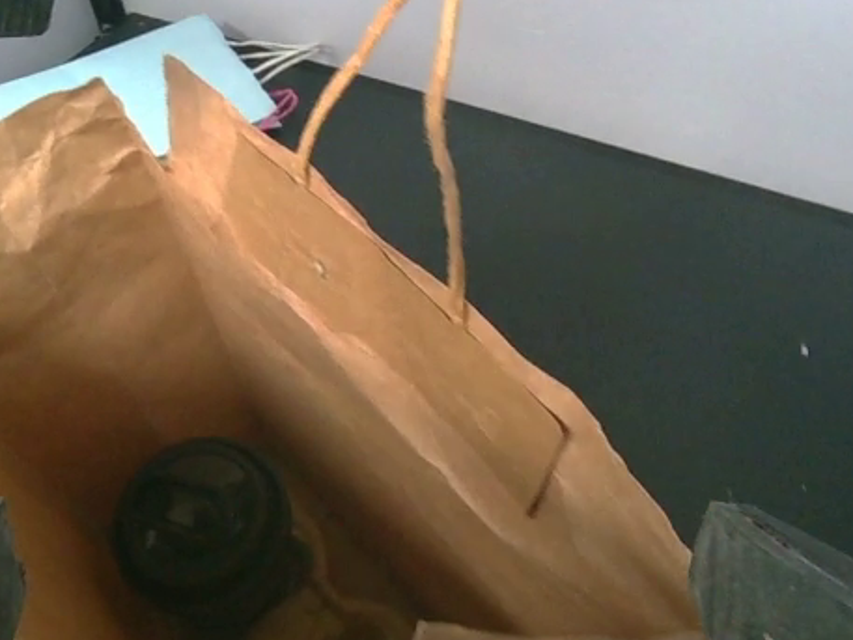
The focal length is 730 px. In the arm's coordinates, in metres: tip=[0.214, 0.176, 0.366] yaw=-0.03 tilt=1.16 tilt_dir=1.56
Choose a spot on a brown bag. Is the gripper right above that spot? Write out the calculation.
Brown bag: at (64, 305)
Where the gripper would land: below the picture
Error right in the picture ~ -0.133 m
Error up in the picture ~ 0.162 m
Picture right, in the arm's axes = (cos(yaw), sin(yaw)) = (cos(-0.03), sin(-0.03)) = (1.000, -0.030)
Picture up, in the arm's axes = (-sin(yaw), cos(yaw)) = (0.030, 1.000)
Move = error right * picture right + error up * picture up = -0.133 * (1.000, -0.030) + 0.162 * (0.030, 1.000) = (-0.128, 0.166) m
Target = tip + move = (0.214, 0.176) + (-0.128, 0.166) = (0.086, 0.342) m
Length of the move = sqrt((-0.128)**2 + 0.166**2) = 0.210 m
Lined up (within 0.02 m)? 0.210 >= 0.02, so no
